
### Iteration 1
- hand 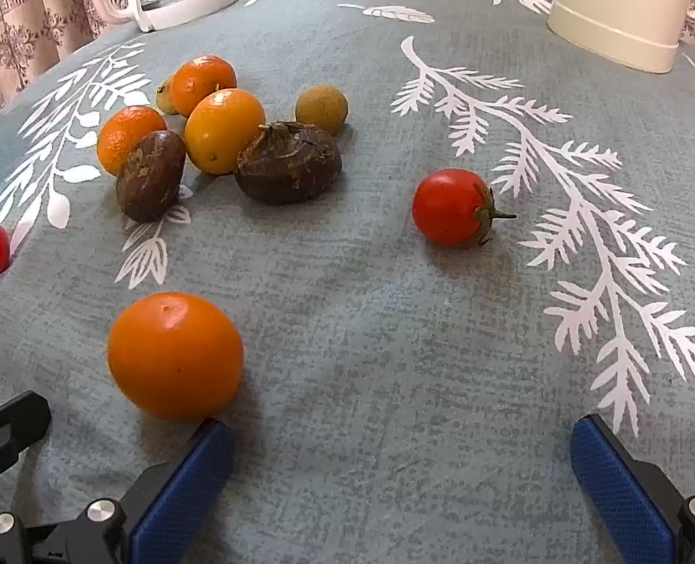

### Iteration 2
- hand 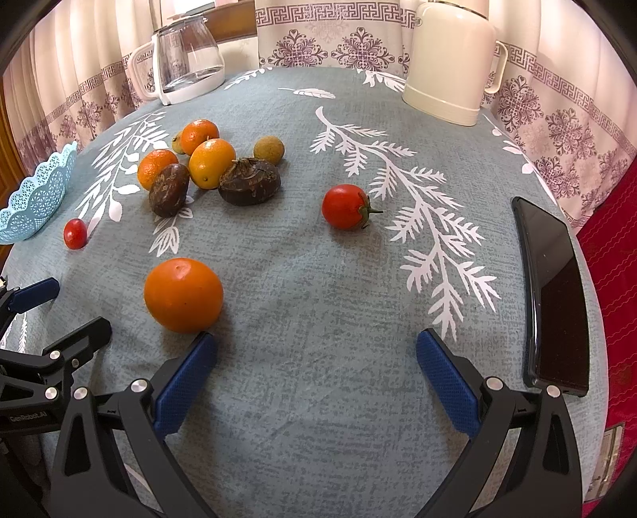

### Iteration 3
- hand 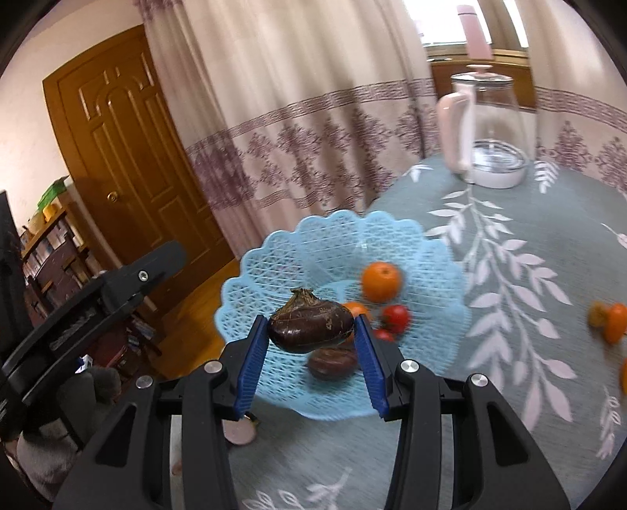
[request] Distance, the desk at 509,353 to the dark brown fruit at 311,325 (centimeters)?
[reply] 18.2 centimeters
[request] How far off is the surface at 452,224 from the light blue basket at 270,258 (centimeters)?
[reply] 23.4 centimeters
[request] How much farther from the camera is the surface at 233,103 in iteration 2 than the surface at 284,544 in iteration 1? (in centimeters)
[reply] 19.9 centimeters
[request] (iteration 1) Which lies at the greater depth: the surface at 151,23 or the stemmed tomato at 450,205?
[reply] the surface at 151,23
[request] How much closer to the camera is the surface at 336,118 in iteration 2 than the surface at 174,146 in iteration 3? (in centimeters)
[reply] 109.0 centimeters
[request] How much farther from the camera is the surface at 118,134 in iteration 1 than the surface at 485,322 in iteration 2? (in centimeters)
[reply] 6.6 centimeters
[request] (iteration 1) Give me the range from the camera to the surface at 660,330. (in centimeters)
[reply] 11.3 centimeters
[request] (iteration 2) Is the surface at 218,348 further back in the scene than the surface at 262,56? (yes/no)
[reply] no
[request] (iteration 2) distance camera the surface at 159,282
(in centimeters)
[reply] 9.4 centimeters
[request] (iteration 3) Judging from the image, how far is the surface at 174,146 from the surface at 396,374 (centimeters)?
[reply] 177.5 centimeters
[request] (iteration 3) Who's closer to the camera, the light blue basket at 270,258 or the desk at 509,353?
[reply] the desk
